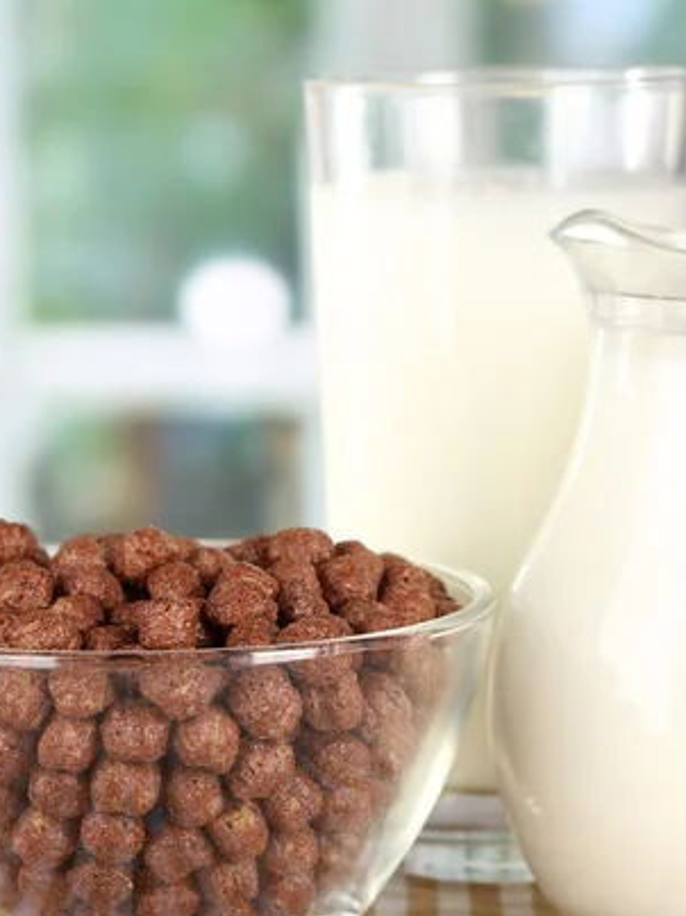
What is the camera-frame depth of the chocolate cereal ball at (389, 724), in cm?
55.2
